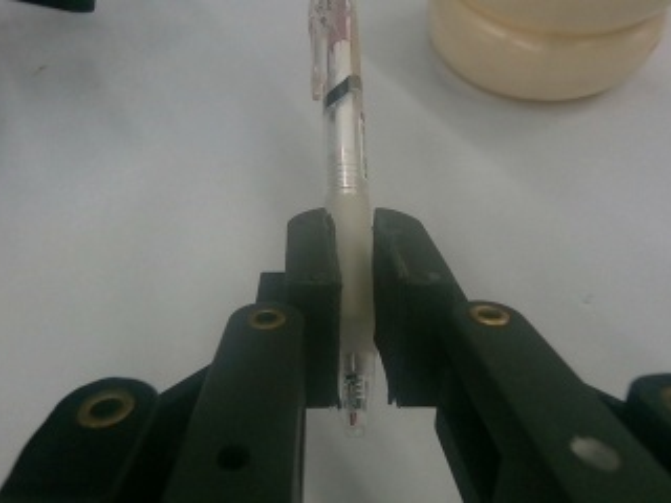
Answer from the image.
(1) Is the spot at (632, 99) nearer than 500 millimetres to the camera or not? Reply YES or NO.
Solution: YES
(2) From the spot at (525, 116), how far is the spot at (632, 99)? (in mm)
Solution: Straight line: 50 millimetres.
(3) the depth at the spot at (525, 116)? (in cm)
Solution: 20.3 centimetres, roughly.
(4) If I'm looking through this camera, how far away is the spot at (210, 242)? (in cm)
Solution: 17.2 centimetres or so.
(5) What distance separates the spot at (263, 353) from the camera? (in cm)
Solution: The depth is 6.6 centimetres.
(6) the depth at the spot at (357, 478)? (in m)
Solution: Estimated at 0.130 metres.
